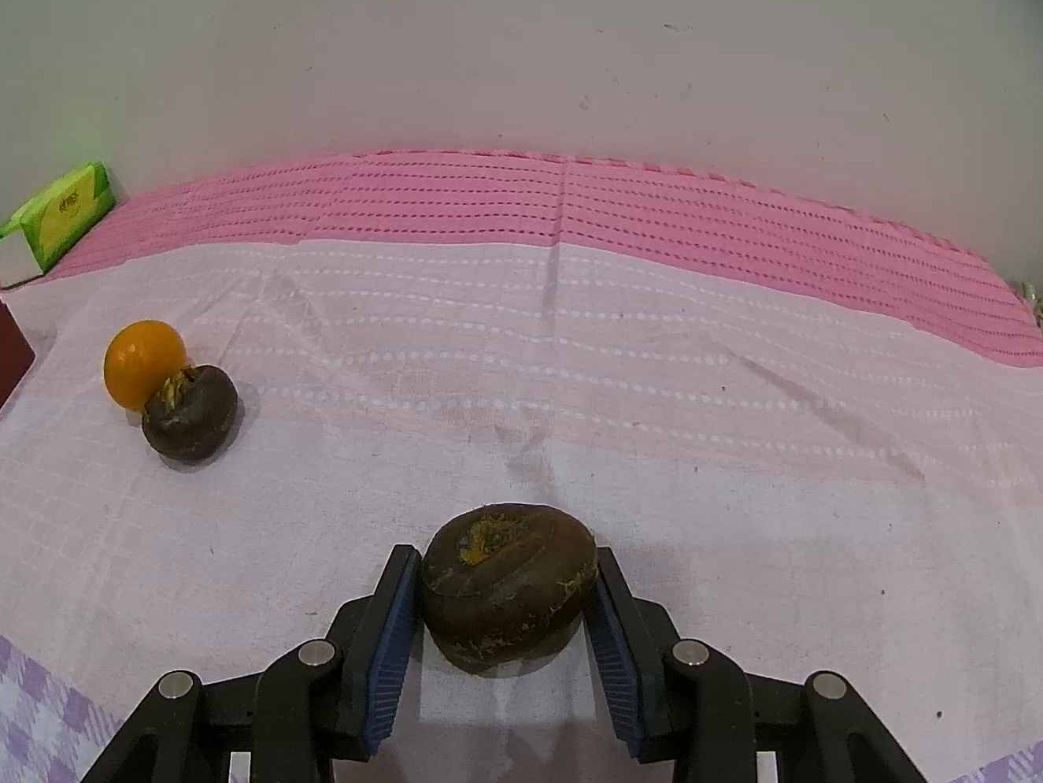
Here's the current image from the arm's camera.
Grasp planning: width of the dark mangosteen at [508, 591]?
0.04m
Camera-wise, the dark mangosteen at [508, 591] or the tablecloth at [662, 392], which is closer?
the dark mangosteen
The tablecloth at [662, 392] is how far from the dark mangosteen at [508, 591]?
0.10m
